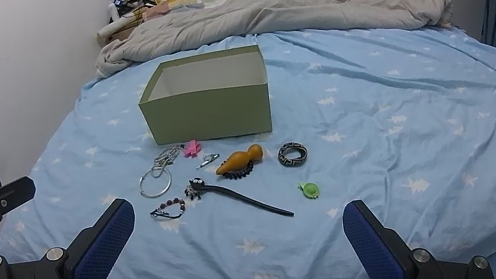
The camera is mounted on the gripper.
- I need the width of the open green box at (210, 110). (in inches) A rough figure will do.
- About 9 in.
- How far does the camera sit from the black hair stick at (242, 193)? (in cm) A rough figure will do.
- It's 38 cm away.
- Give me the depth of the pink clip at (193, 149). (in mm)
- Depth: 466 mm.
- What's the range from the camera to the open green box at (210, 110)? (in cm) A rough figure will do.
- It's about 45 cm away.
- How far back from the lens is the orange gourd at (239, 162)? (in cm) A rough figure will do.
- About 40 cm.
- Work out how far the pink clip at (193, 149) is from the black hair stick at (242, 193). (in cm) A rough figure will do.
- My estimate is 14 cm.
